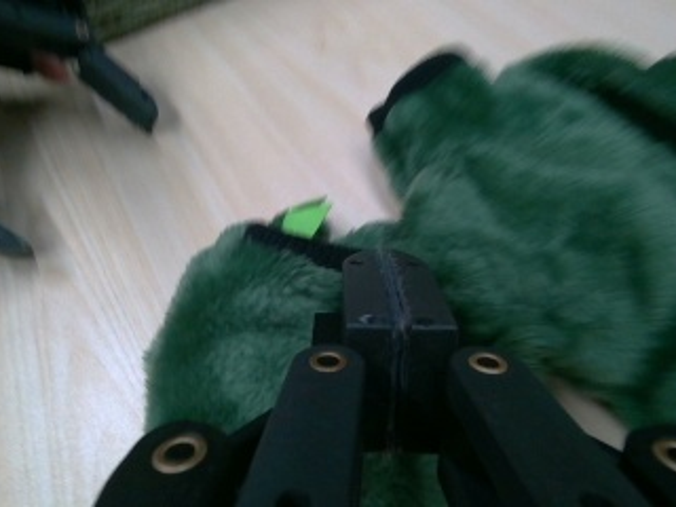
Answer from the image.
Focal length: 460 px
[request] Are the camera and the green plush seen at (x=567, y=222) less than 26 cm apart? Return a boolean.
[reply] True
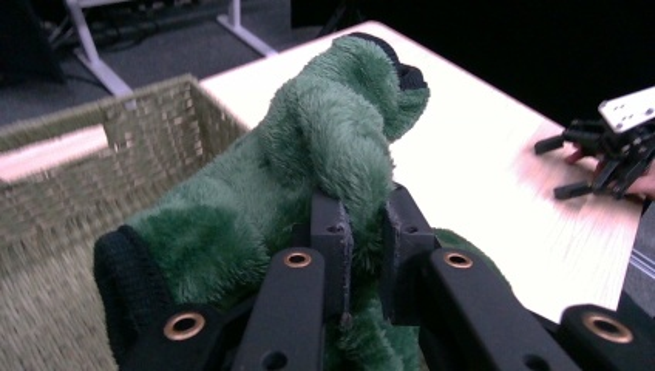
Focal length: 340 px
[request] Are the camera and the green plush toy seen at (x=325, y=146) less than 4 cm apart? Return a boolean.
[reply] False
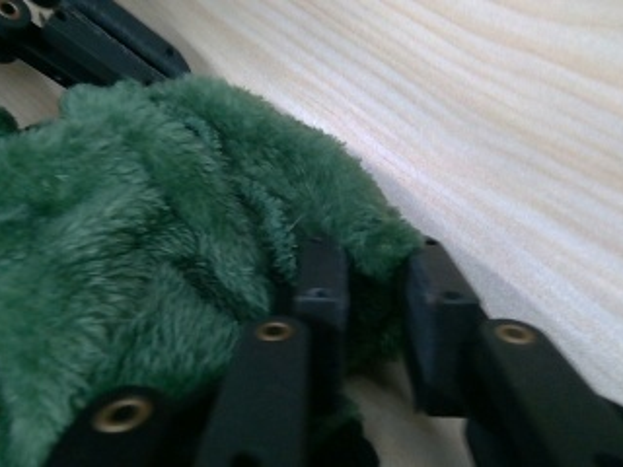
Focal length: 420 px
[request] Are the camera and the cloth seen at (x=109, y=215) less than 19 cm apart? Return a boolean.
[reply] True
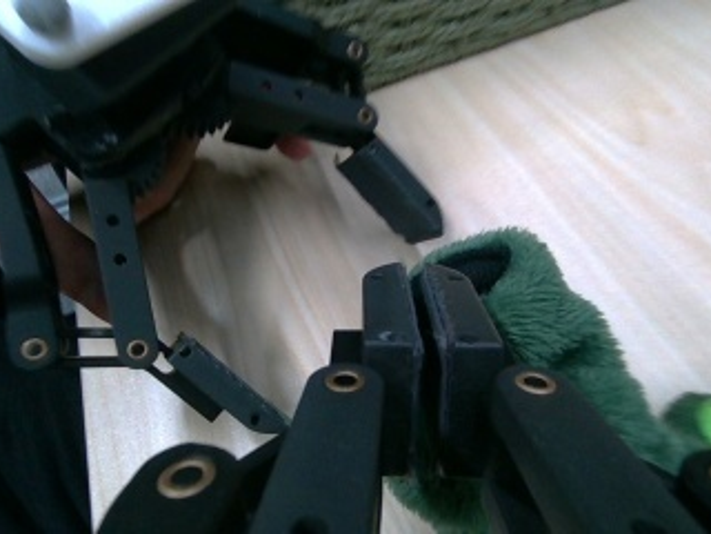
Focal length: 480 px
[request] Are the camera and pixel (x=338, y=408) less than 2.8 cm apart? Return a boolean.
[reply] False
